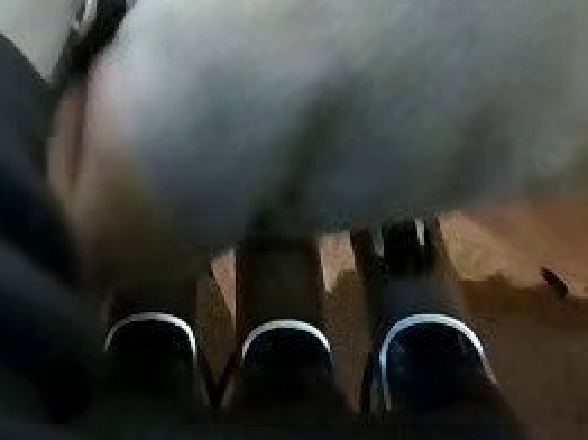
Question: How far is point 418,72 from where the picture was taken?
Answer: 8.2 cm, roughly.

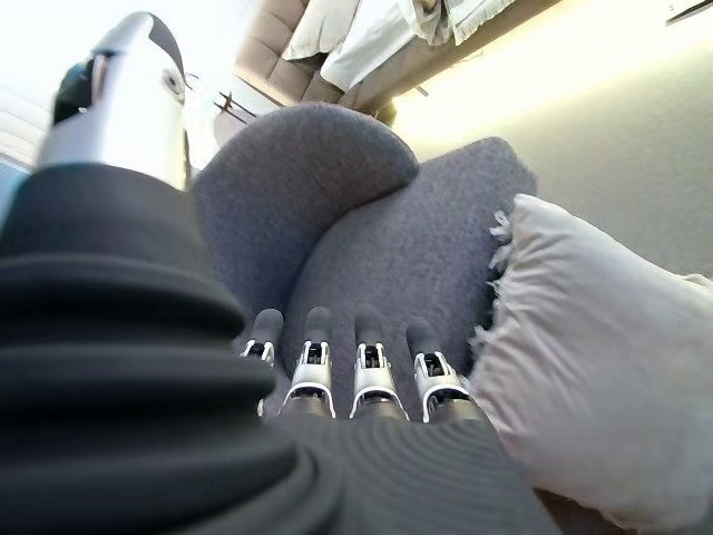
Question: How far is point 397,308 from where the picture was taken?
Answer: 55.8 cm, roughly.

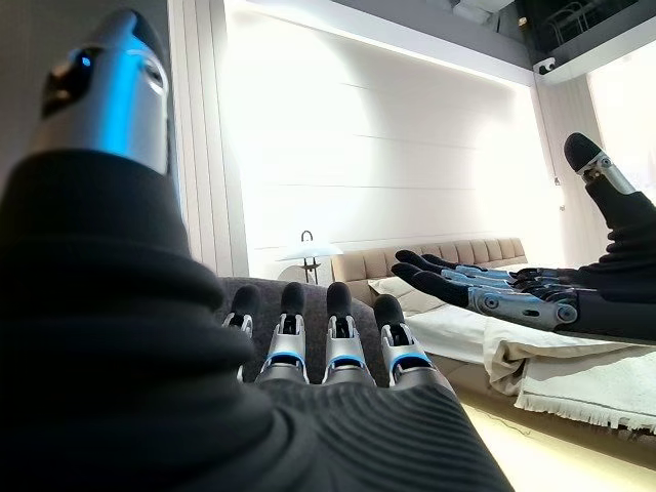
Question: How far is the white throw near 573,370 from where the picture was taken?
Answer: 99.9 cm, roughly.

